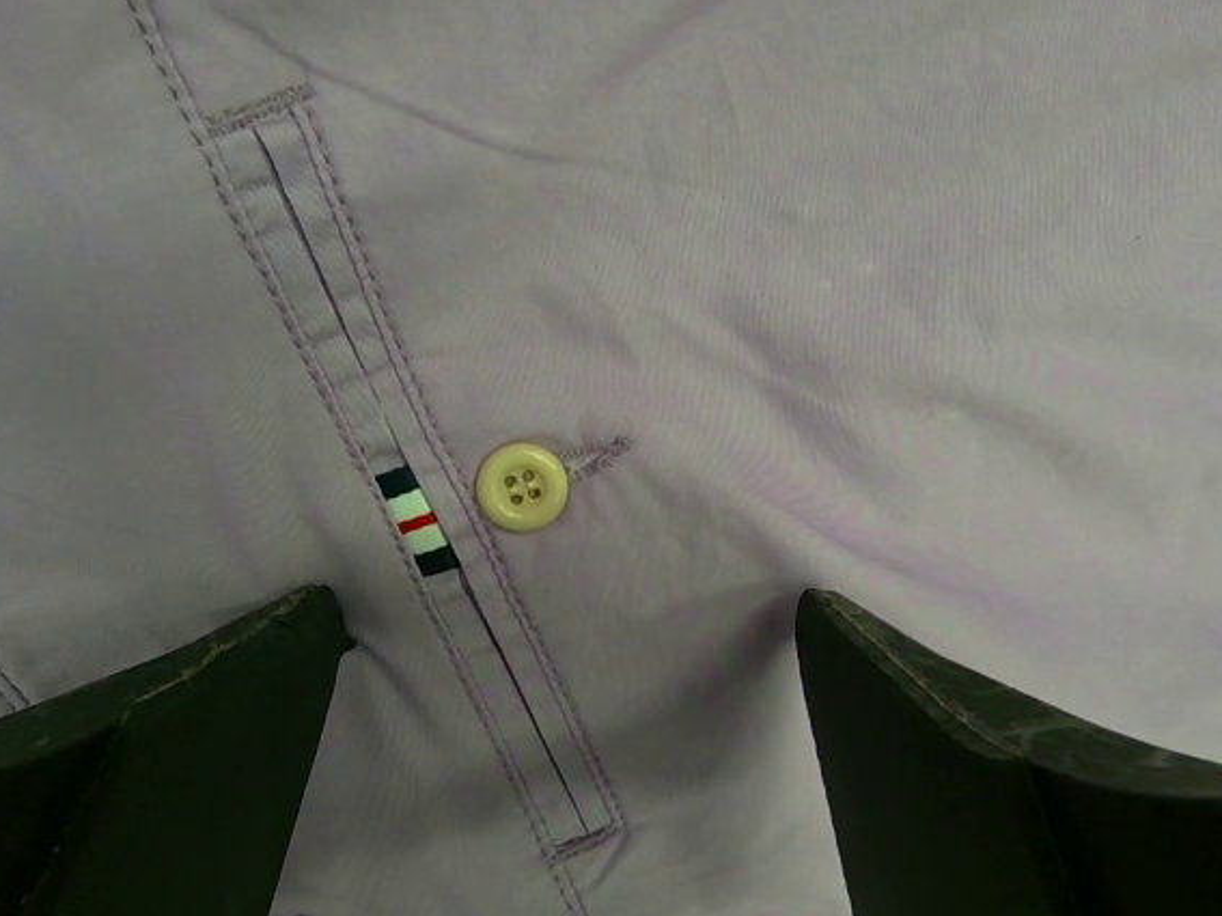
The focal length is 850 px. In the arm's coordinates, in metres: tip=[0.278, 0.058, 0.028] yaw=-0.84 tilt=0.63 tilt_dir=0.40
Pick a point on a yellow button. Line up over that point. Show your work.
Yellow button: at (520, 483)
Going straight down, the gripper lands at: (559, 601)
Error right in the picture ≈ -0.007 m
Error up in the picture ≈ 0.022 m
Picture right, in the arm's axes = (cos(yaw), sin(yaw)) = (cos(-0.84), sin(-0.84)) = (0.667, -0.745)
Picture up, in the arm's axes = (-sin(yaw), cos(yaw)) = (0.745, 0.667)
Move = error right × picture right + error up × picture up = -0.007 × (0.667, -0.745) + 0.022 × (0.745, 0.667) = (0.012, 0.020) m
Target = tip + move = (0.278, 0.058) + (0.012, 0.020) = (0.290, 0.078) m
Distance to move = √(0.012² + 0.020²) = 0.023 m
Already lined up (within 0.02 m)? 0.023 ≥ 0.02, so no
